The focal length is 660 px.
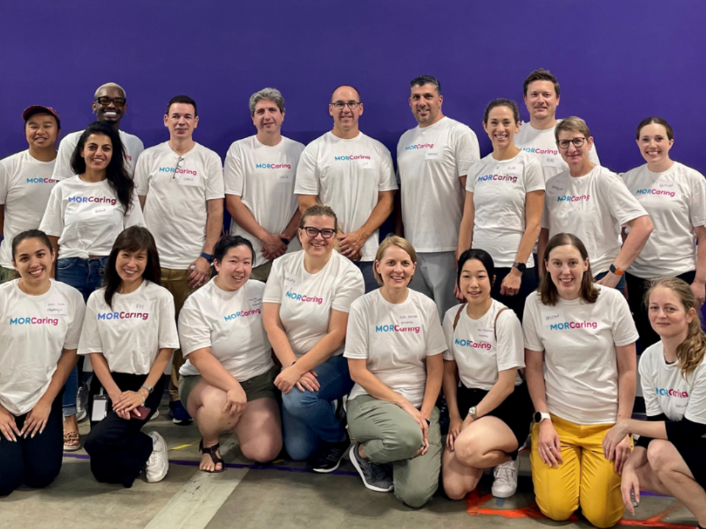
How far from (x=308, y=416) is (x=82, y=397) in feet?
5.70

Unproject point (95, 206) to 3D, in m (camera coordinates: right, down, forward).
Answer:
(-1.46, -0.33, 3.75)

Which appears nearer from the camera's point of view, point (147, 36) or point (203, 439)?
point (203, 439)

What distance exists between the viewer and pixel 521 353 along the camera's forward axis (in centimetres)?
319

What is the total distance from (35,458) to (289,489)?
1.22 meters

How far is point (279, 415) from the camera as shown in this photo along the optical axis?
3592 mm

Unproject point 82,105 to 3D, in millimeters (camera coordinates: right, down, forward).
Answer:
(-1999, -1178, 4906)

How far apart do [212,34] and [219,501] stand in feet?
10.6

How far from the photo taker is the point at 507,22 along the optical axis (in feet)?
14.6

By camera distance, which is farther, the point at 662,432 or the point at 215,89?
the point at 215,89

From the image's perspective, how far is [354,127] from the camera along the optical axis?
421 cm

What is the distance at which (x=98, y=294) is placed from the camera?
3.40m

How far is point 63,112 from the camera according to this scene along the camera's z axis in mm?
4922

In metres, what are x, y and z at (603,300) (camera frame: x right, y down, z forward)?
(1.16, 0.17, 3.08)

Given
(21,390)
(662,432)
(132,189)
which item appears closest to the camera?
(662,432)

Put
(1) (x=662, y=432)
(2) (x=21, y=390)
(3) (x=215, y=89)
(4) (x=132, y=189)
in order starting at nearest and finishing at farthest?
(1) (x=662, y=432)
(2) (x=21, y=390)
(4) (x=132, y=189)
(3) (x=215, y=89)

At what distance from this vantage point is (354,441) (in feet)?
12.4

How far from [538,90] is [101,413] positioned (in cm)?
305

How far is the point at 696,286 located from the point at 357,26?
9.01 ft

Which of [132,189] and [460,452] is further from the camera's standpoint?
[132,189]

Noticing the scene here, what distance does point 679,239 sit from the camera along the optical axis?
3.79m

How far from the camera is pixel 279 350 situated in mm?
3486

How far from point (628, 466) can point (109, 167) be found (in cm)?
309
